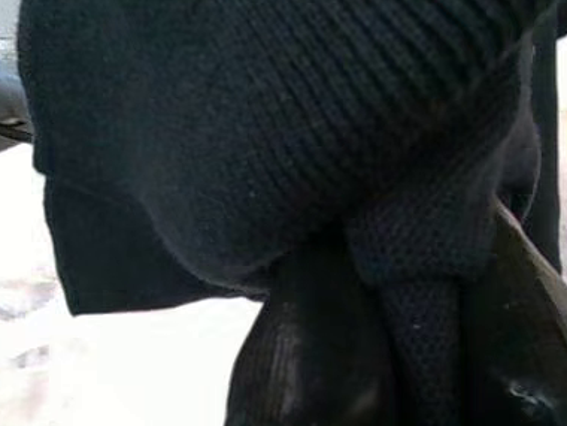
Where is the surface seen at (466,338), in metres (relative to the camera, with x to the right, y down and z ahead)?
(0.018, 0.013, 0.058)

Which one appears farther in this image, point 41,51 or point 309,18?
point 41,51

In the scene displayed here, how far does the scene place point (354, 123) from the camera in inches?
2.21

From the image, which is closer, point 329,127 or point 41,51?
point 329,127

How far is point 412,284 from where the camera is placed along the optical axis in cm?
5.9

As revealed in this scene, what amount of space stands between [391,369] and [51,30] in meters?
0.087

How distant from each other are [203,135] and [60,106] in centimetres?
6.5

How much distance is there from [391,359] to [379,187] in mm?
17

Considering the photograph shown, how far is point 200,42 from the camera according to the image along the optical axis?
6.4 centimetres

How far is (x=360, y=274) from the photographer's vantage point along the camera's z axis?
0.202 feet

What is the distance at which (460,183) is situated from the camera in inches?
2.34

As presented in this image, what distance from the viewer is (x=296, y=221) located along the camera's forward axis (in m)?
0.064

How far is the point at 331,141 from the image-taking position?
5.7 centimetres

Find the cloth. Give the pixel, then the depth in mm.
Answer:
(425, 283), 59 mm

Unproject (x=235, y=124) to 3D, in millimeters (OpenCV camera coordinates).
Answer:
(-5, -9, 63)

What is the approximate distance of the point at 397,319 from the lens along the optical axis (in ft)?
0.194
